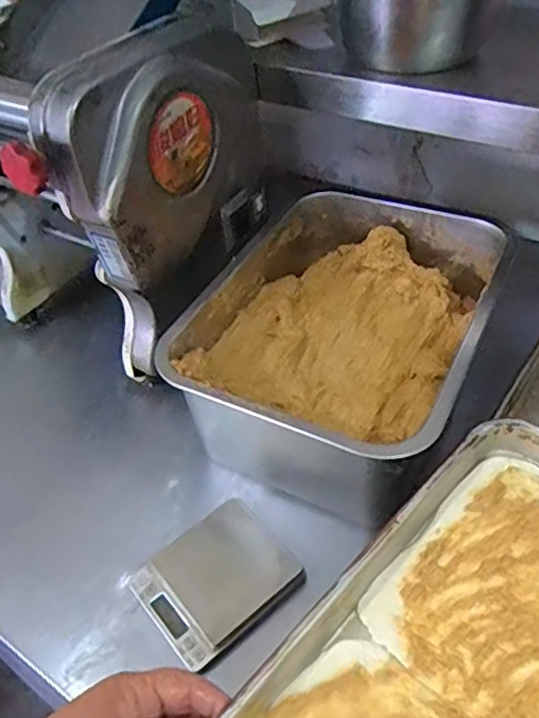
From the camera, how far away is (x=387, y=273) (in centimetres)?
70.4

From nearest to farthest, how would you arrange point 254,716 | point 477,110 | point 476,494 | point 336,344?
point 254,716 < point 476,494 < point 477,110 < point 336,344

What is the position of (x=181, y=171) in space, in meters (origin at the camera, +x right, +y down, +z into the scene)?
(-0.086, -0.185, 0.604)

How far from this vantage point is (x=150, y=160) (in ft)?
1.83

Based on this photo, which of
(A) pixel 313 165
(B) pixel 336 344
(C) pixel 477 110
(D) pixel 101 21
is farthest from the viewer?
(A) pixel 313 165

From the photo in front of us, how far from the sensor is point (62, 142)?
0.52 metres

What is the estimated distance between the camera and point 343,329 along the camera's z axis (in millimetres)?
681

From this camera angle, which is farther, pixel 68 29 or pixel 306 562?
pixel 68 29

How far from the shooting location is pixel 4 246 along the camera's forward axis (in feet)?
2.54

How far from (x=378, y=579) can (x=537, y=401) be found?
249 millimetres

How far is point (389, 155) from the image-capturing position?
99.7 cm

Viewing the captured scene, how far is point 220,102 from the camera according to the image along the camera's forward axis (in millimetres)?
618

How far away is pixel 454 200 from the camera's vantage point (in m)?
0.98

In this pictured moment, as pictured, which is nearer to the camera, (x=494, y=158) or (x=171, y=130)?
(x=171, y=130)

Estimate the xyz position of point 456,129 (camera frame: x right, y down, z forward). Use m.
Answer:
(0.183, -0.224, 0.601)

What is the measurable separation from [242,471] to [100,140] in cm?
34.7

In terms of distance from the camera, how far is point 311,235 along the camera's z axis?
0.76 m

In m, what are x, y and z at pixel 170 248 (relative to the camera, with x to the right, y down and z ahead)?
(-0.101, -0.112, 0.627)

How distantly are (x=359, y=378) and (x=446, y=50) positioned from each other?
34.2 cm

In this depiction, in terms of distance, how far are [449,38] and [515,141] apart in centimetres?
13.4

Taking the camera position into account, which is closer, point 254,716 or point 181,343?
point 254,716

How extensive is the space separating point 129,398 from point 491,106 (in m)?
0.50

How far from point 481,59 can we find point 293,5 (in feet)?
0.74
